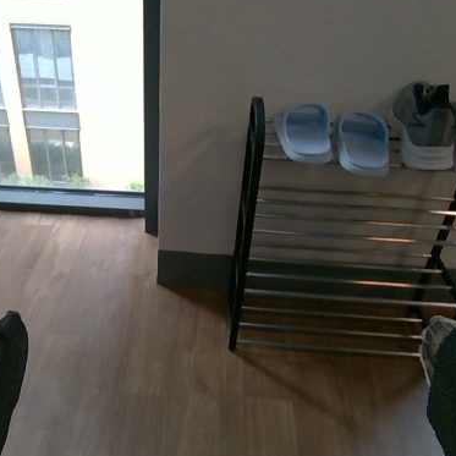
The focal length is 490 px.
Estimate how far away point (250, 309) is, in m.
1.168
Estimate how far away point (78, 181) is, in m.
1.613
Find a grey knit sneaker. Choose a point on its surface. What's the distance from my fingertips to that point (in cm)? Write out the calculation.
Where the fingertips would meet: at (219, 329), depth ≈ 10.2 cm
Grey knit sneaker: at (419, 116), depth ≈ 84.2 cm
Forward = object depth - fingertip depth = 84.2 - 10.2 = 74.0 cm
Right of the fingertips ≈ 41.3 cm
Down from the fingertips ≈ -21.3 cm
Total distance = √(forward² + right² + down²) = √(74.0² + 41.3² + (-21.3)²) = 87.4 cm
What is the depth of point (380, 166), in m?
0.821
